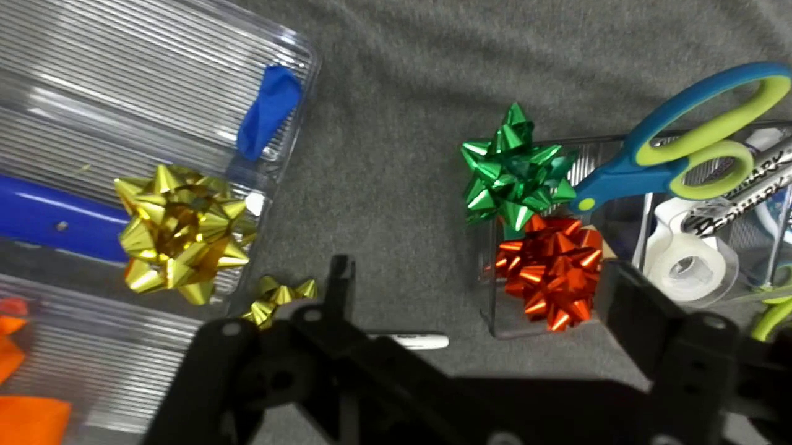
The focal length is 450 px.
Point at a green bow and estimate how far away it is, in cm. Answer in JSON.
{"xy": [518, 184], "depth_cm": 23.4}
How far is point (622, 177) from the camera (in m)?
0.273
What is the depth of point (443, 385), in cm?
8.4
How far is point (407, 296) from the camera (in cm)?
33.7
